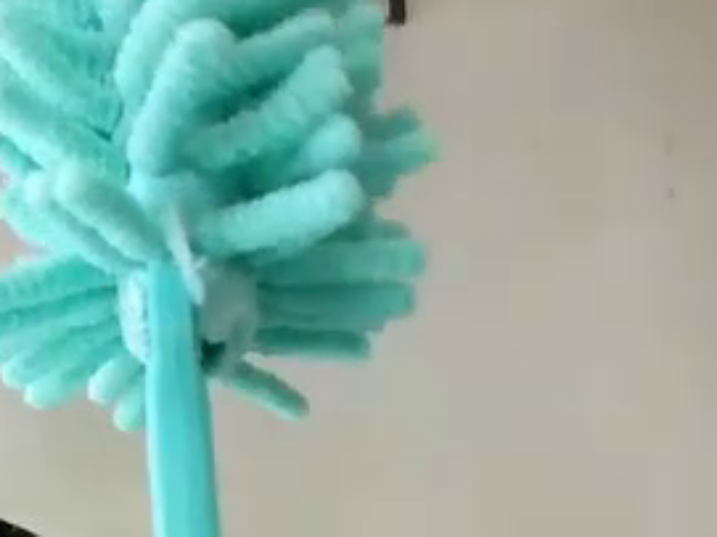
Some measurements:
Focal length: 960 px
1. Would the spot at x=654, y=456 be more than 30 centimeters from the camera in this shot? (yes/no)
yes
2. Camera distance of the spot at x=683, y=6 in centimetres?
~46.5 centimeters
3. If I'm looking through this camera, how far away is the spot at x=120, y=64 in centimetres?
~14.7 centimeters
